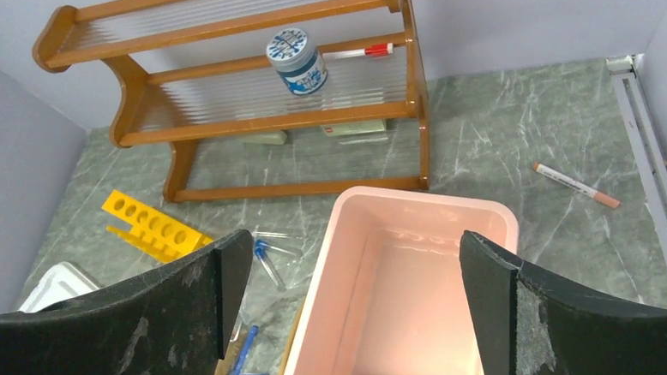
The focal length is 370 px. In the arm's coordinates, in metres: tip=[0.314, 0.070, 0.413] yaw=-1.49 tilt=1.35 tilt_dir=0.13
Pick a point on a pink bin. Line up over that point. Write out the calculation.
Pink bin: pixel (384, 347)
Going straight down, the gripper lands at: (439, 338)
Gap right in the image: about -0.075 m
Gap up in the image: about -0.010 m
Image right, in the arm's axes = (cos(yaw), sin(yaw)) = (cos(-1.49), sin(-1.49)) = (0.081, -0.997)
Image up, in the arm's axes = (-sin(yaw), cos(yaw)) = (0.997, 0.081)
Move = gap right * image right + gap up * image up = -0.075 * (0.081, -0.997) + (-0.010) * (0.997, 0.081) = (-0.016, 0.074) m
New position = tip + move = (0.314, 0.070) + (-0.016, 0.074) = (0.298, 0.144) m
Distance to move = sqrt((-0.016)^2 + 0.074^2) = 0.076 m
Lined up to begin with (within 0.02 m)? 0.076 >= 0.02, so no
